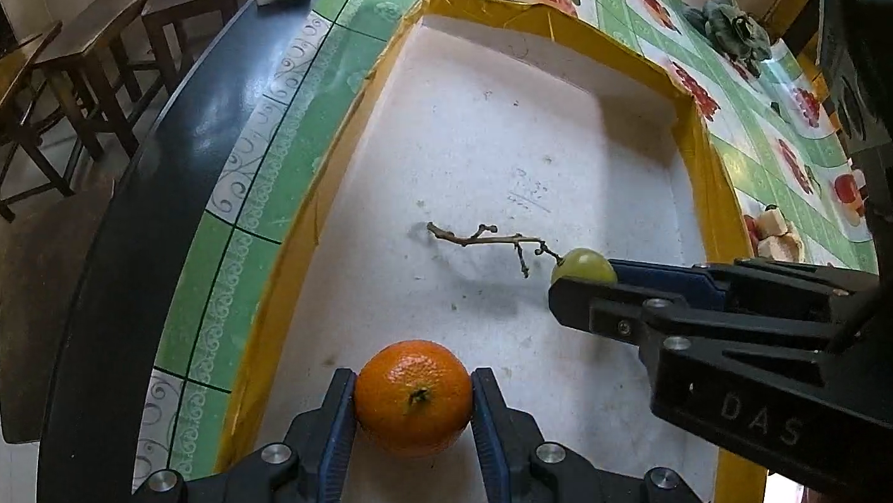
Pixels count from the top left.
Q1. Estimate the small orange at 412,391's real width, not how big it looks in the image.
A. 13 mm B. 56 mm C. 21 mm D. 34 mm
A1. D

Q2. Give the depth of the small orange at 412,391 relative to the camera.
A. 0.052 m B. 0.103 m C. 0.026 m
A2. B

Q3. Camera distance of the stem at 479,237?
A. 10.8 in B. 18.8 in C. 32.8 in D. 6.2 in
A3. D

